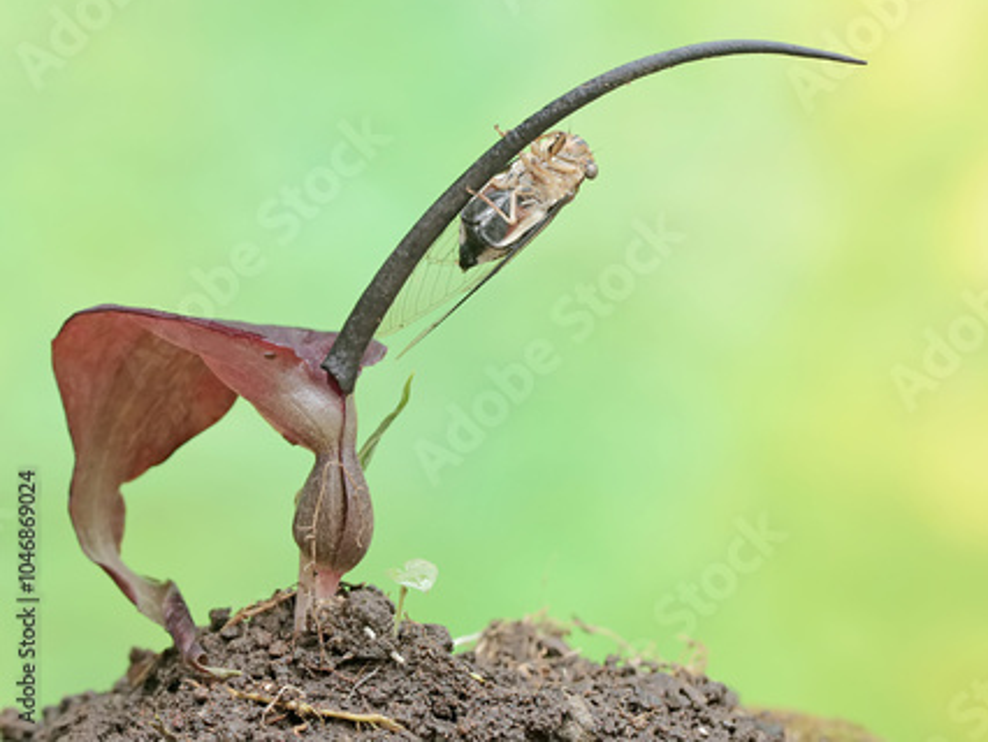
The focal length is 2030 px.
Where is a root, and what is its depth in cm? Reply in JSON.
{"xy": [318, 710], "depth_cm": 26.3}
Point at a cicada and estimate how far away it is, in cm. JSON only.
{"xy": [492, 228], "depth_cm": 29.5}
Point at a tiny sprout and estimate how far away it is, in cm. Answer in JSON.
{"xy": [413, 578], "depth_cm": 27.8}
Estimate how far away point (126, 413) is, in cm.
29.1
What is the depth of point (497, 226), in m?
0.29
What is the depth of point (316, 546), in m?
0.27
